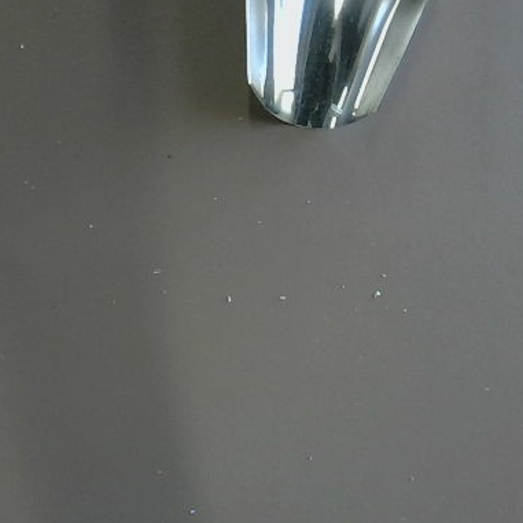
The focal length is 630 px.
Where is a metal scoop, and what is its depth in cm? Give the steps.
Pixel: (335, 0)
Edges: (247, 30), (412, 30)
Size in pixels = 412 - 247 = 165 px
Real size ≈ 8.1 cm
Distance = focal length · real size / size in pixels = 630 · 8.1 / 165 = 30.9 cm
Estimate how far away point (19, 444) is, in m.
0.355
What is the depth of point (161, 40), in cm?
33.6
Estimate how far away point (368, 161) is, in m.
0.340
